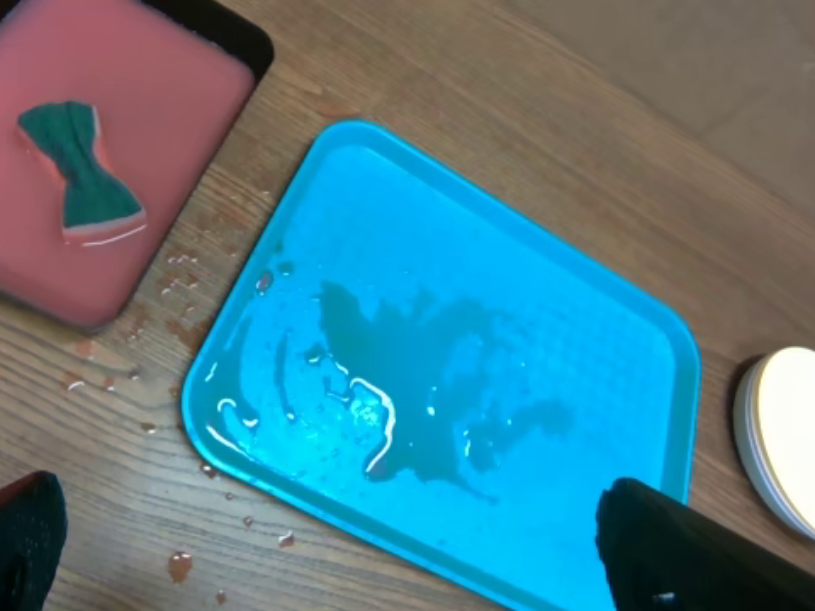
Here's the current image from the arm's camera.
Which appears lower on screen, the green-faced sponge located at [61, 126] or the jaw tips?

the jaw tips

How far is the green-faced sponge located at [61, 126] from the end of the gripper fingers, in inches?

13.9 inches

